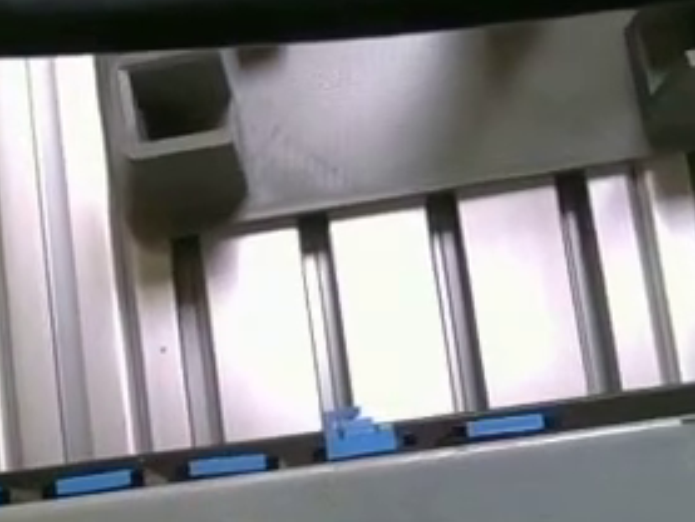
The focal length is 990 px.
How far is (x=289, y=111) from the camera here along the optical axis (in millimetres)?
307

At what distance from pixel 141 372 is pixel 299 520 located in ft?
0.604

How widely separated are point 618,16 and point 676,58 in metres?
0.024

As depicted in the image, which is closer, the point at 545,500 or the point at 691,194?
the point at 545,500

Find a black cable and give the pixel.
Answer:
(229, 3)

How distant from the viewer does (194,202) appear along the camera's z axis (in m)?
0.294

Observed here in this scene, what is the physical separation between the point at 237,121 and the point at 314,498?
20.3 centimetres

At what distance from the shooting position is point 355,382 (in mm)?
292

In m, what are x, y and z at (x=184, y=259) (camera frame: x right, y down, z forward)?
(-0.050, 0.000, 0.302)

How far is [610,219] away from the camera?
30.7cm

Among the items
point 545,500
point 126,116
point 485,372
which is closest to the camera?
point 545,500

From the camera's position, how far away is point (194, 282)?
0.986 feet

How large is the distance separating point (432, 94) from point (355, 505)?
209mm

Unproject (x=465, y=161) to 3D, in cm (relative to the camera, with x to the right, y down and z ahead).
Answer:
(3.5, -2.9, 30.5)

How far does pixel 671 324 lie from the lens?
29.8cm

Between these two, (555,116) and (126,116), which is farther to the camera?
(555,116)

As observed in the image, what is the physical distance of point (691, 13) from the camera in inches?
11.67

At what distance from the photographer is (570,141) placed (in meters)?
0.307
